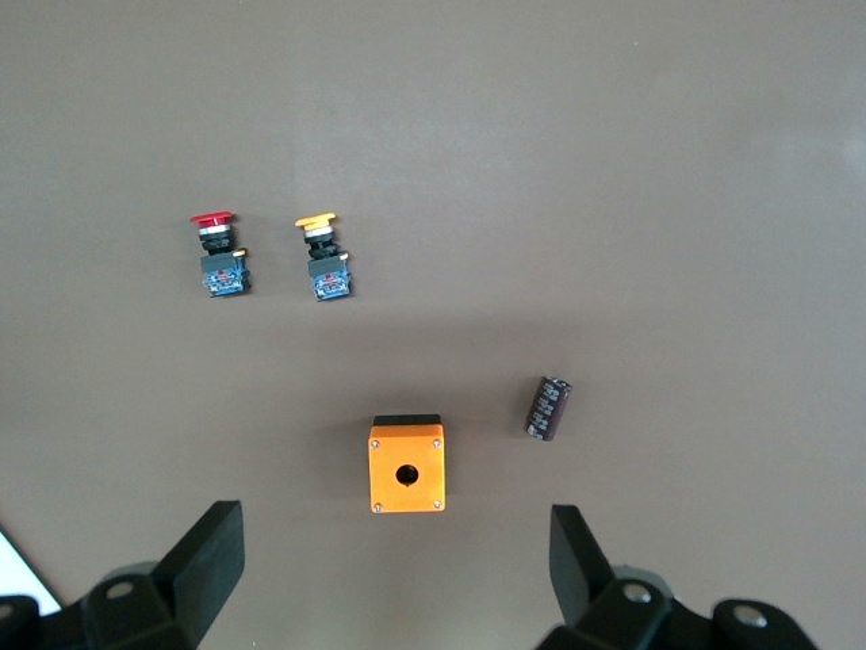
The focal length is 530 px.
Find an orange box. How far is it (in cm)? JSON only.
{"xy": [407, 443], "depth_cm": 49.9}
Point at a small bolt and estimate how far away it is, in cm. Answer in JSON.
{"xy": [747, 615], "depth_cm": 9.5}
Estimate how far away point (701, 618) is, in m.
0.10
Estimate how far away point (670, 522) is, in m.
0.59
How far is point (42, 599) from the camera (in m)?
0.58
